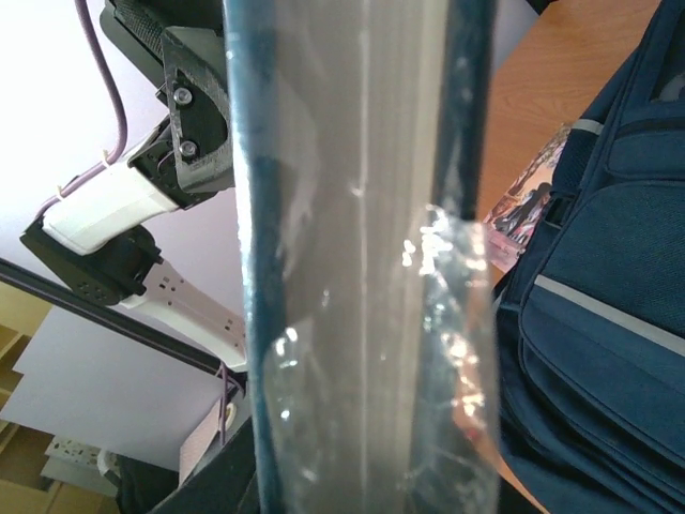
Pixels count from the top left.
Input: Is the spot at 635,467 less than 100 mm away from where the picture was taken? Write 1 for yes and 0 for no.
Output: 0
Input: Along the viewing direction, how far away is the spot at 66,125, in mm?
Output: 738 mm
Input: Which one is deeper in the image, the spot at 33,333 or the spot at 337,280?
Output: the spot at 33,333
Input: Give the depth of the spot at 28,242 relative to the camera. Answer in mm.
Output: 417 mm
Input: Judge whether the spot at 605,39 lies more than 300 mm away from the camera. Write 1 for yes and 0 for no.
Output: 1
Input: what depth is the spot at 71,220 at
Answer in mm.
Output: 402 mm
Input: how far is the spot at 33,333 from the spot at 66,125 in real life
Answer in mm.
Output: 455 mm
